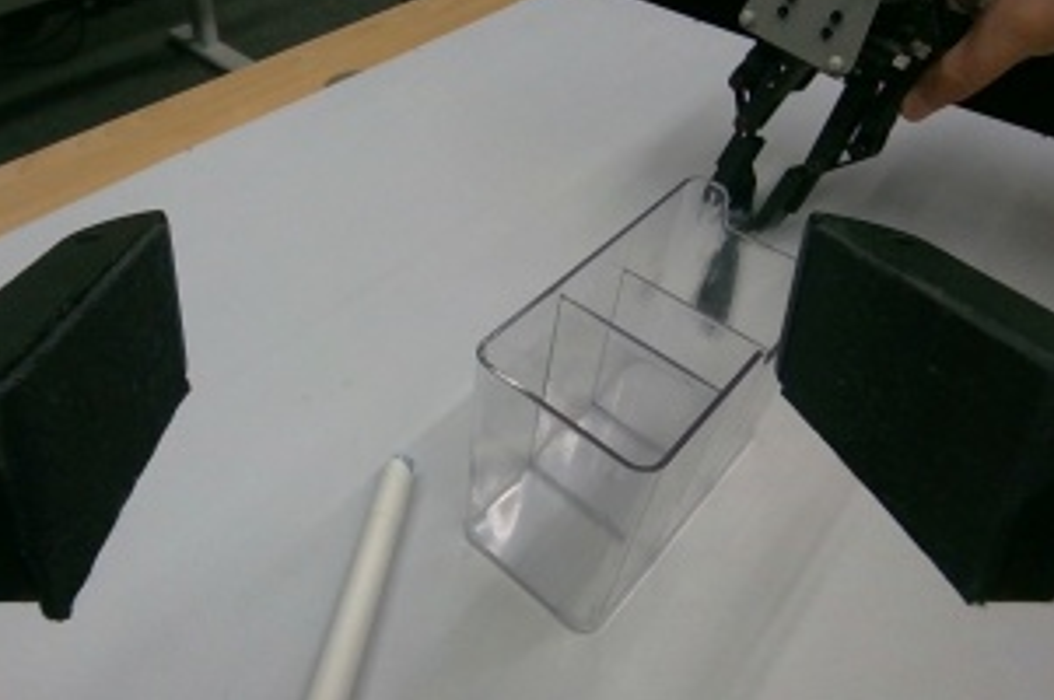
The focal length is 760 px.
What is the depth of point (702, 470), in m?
0.250
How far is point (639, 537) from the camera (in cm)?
22.0
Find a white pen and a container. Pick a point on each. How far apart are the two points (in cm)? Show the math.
White pen: at (362, 603), depth ~ 26.2 cm
Container: at (614, 463), depth ~ 19.5 cm
Difference across the image ~ 9.5 cm
Depth difference = 26.2 - 19.5 = 6.7 cm
Distance = sqrt(difference across the image**2 + depth difference**2) = sqrt(9.5**2 + 6.7**2) = 11.6 cm
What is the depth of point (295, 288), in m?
0.389
